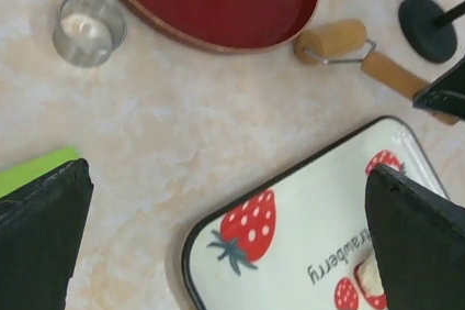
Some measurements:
Input: How far is the tray located at (x=274, y=252) displaced sideways from the gripper fingers?
Output: The off-center distance of the tray located at (x=274, y=252) from the gripper centerline is 1.9in right.
Input: Please estimate how far the tray located at (x=274, y=252) lies ahead of the gripper tips along its pointing axis.
Output: The forward offset of the tray located at (x=274, y=252) from the gripper's fingertips along the gripper's axis is 4.4in.
Input: How far must I translate sideways so my jaws align with the wooden roller located at (x=332, y=40)?
Output: The left/right gap between the gripper fingers and the wooden roller located at (x=332, y=40) measures 4.9in right.
